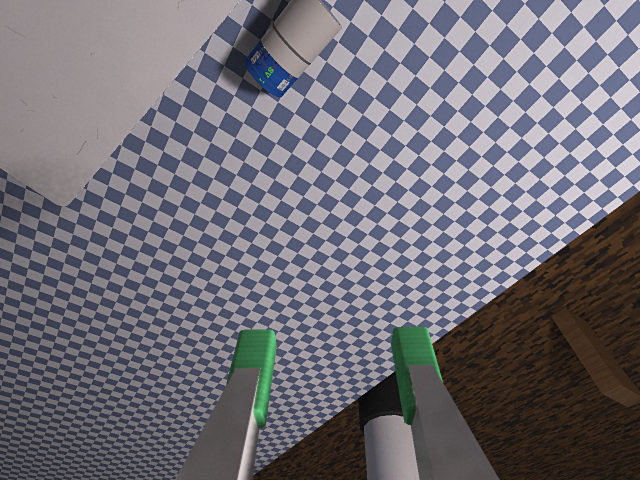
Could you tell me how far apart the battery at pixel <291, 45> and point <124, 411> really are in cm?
58.9 cm

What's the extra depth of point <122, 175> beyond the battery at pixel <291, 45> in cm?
9.6 cm

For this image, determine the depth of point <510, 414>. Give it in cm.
181.3 cm

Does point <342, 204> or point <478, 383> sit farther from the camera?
Point <478, 383>

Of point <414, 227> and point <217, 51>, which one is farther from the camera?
Point <414, 227>

